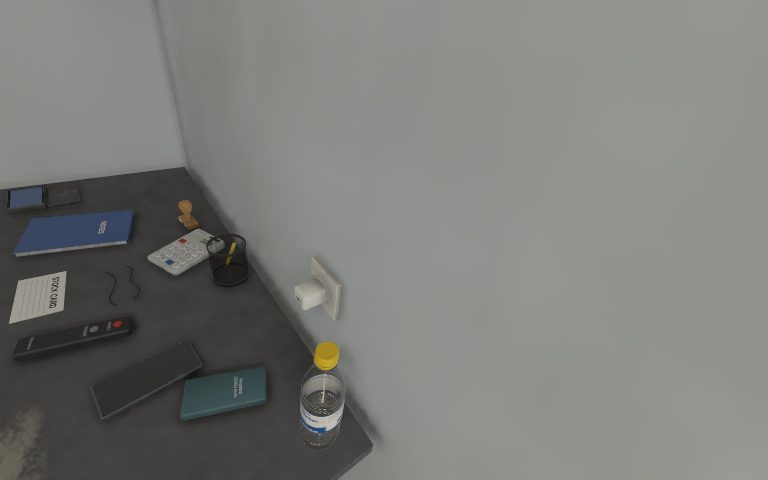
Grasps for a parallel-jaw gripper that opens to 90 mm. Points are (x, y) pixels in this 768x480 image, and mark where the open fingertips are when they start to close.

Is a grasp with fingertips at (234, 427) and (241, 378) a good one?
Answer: No

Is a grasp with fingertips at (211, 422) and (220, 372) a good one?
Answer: Yes

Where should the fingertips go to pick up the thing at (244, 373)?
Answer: [[229, 418], [230, 370]]

